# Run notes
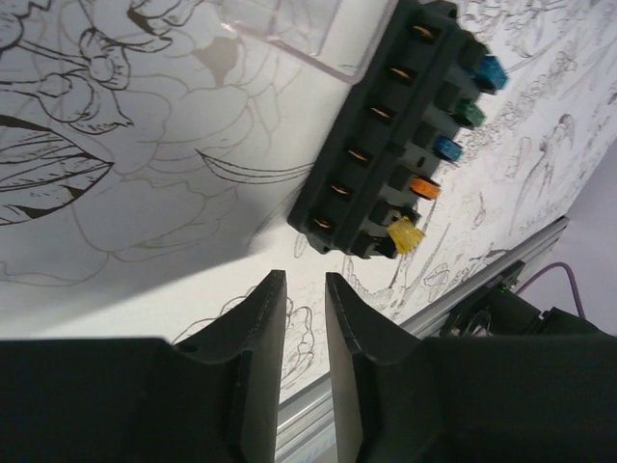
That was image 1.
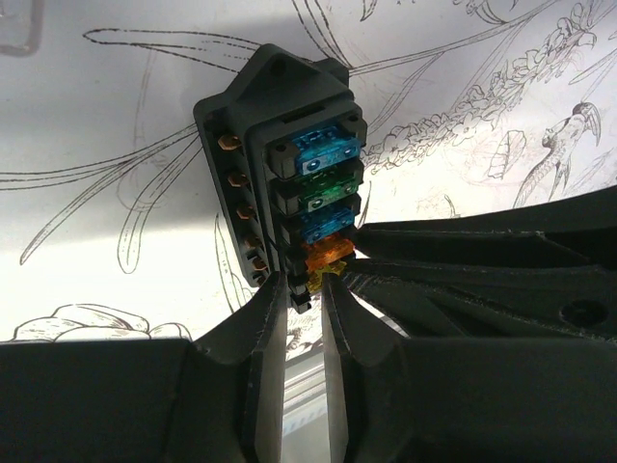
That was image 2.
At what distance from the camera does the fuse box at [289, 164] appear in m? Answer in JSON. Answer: {"estimate_m": 0.102}
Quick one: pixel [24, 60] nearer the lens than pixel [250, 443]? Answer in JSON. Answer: {"estimate": false}
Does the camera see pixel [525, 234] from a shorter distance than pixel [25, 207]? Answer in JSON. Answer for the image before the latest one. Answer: {"estimate": false}
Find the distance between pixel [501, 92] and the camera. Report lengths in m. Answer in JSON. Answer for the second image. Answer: {"estimate_m": 0.196}
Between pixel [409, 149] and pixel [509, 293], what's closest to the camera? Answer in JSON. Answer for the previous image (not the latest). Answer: {"estimate": "pixel [409, 149]"}
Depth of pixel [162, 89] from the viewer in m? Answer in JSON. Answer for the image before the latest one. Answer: {"estimate_m": 0.097}
